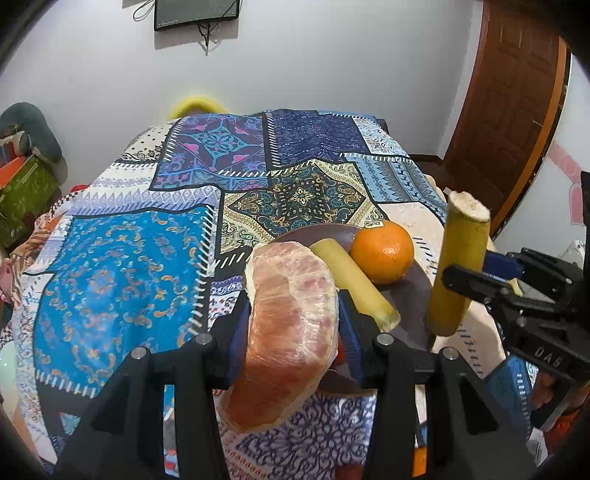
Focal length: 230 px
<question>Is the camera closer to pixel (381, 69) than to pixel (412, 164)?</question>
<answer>no</answer>
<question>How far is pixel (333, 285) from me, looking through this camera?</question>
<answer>Its depth is about 11.1cm.</answer>
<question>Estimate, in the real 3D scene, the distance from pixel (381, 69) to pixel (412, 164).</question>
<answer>Straight line: 115.7cm.</answer>
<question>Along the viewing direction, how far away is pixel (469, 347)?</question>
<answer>It's about 17.9cm away.</answer>
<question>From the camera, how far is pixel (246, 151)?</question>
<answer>40.8cm or so.</answer>
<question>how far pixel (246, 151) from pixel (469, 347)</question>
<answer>Looks like 47.2cm.</answer>
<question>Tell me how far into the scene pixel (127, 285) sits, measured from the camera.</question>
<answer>Around 18.2cm.</answer>
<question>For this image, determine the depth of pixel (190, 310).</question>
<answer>Estimated at 19.2cm.</answer>
